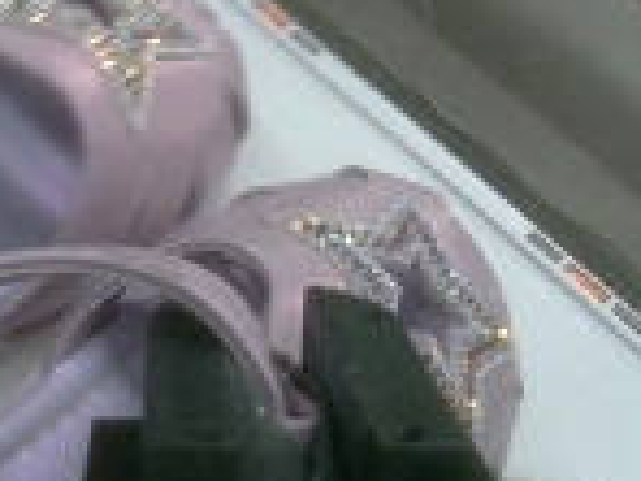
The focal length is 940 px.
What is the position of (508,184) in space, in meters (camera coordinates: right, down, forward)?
(0.341, -0.101, 1.833)

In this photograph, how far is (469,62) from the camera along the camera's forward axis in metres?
2.055

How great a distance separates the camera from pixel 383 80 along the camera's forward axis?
1.908 metres

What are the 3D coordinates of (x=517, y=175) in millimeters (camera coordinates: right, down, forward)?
(362, -119, 1863)

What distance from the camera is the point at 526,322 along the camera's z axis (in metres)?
0.232

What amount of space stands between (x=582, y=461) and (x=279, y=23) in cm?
14.5

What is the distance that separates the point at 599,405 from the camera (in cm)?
22.3

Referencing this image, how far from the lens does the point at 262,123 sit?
244 millimetres

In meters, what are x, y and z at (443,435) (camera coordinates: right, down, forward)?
(0.010, 0.016, 0.080)

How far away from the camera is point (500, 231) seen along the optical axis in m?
0.252

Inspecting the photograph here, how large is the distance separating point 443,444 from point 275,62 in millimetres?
196

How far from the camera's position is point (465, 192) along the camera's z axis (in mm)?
257

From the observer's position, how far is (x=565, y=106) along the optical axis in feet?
6.829

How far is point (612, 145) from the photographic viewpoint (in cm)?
205.0
